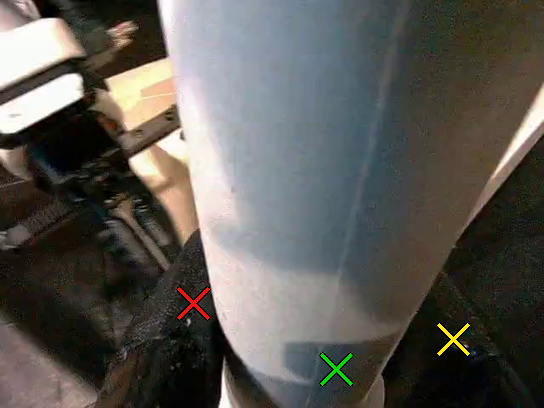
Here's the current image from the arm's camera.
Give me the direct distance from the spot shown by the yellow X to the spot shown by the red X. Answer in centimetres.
5.4
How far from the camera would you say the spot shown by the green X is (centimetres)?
7.1
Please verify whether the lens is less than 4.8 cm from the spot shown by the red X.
no
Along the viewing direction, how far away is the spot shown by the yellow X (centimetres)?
6.7
